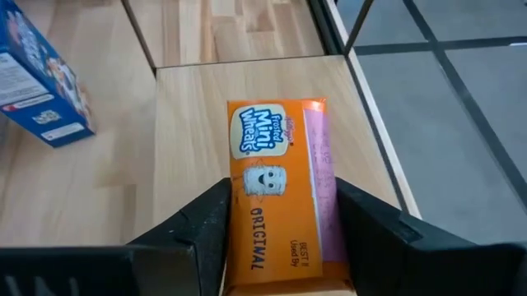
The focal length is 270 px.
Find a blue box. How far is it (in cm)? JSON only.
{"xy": [43, 97], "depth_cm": 21.4}
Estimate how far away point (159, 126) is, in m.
0.24
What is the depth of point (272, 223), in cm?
8.4
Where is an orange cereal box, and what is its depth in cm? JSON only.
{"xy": [286, 242], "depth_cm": 8.2}
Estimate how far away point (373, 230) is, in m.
0.07
